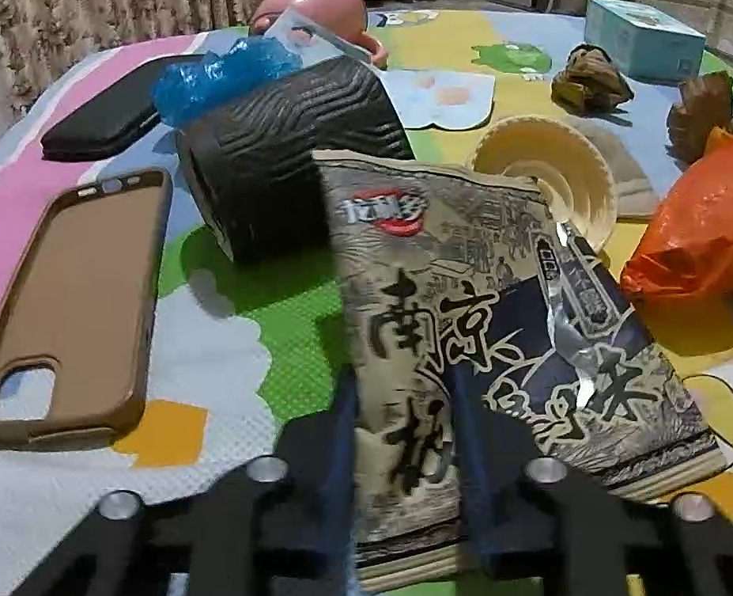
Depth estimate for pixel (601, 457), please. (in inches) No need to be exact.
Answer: Pixel (601, 457) sits about 4 inches away.
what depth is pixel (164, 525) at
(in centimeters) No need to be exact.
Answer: About 7 centimeters.
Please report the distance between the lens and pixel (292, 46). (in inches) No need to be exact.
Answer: Estimated at 10 inches.
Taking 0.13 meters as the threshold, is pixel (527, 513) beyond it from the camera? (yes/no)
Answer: No.
